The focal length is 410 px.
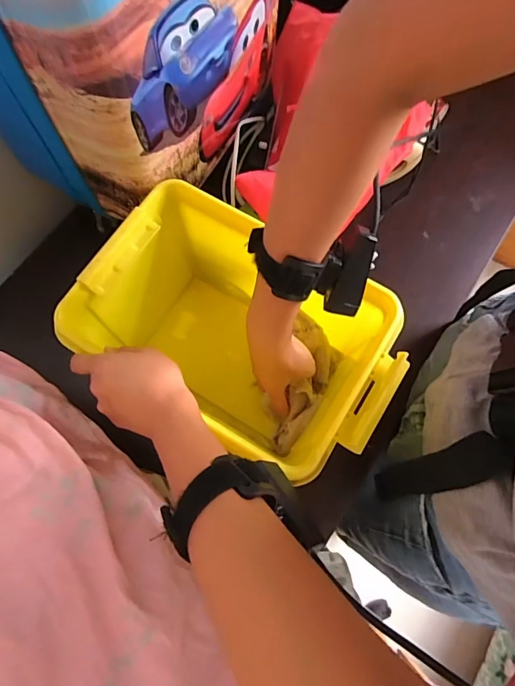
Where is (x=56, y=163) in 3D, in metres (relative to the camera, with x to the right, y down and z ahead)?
(-0.207, -0.185, 0.429)

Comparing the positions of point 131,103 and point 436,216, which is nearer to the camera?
point 131,103

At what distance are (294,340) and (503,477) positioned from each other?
0.202 m

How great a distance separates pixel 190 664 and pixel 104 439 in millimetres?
208

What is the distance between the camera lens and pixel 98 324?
0.422 metres

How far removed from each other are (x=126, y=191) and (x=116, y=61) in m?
0.135

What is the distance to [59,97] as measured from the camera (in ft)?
1.099

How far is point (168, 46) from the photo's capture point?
0.335 meters

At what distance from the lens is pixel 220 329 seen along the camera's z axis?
21.51 inches

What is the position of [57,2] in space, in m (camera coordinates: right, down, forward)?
(-0.127, -0.215, 0.262)

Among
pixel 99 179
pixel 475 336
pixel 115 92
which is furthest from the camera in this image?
pixel 99 179

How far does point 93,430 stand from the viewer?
0.395 metres

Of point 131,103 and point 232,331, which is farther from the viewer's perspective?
point 232,331

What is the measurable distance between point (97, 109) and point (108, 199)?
0.464ft

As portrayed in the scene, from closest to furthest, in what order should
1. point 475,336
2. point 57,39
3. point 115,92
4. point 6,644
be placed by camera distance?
point 6,644 → point 57,39 → point 115,92 → point 475,336

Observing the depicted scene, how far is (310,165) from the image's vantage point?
0.262 metres

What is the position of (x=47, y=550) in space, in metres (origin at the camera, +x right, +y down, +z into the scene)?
(-0.136, 0.134, 0.268)

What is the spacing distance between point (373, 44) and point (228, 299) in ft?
1.228

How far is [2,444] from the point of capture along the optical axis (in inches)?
12.04

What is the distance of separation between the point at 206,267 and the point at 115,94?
24.0 cm

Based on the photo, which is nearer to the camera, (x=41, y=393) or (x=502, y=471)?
(x=502, y=471)

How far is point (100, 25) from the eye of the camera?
27.9 centimetres

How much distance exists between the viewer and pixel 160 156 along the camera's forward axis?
0.402 metres
